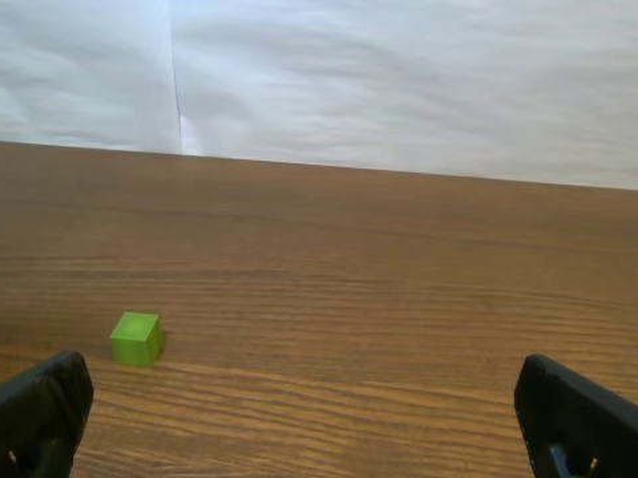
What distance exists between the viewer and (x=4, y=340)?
0.321 metres

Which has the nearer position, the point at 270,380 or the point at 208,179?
the point at 270,380

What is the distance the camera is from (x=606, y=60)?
54.4cm

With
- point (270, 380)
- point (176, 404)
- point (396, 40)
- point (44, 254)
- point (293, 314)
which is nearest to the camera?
point (176, 404)

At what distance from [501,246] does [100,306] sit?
40.7 centimetres

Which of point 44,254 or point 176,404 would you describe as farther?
point 44,254

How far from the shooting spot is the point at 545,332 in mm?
370

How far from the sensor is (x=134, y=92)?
599 millimetres

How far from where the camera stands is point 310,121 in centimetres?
60.8

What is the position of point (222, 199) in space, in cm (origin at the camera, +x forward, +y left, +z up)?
(53.3, 11.9, 4.8)

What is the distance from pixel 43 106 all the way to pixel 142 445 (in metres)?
0.567

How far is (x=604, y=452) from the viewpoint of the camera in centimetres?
7.3

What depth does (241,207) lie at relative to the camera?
519 mm

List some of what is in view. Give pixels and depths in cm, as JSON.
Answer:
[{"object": "green cube", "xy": [137, 337], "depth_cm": 29.5}, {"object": "white wall", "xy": [436, 80], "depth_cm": 56.8}]

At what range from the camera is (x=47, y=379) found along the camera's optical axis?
81 millimetres

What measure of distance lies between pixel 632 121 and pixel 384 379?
0.514m

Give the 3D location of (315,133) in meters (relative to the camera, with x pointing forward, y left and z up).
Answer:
(0.617, 0.005, 0.149)

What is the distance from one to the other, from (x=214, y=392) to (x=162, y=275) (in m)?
0.149
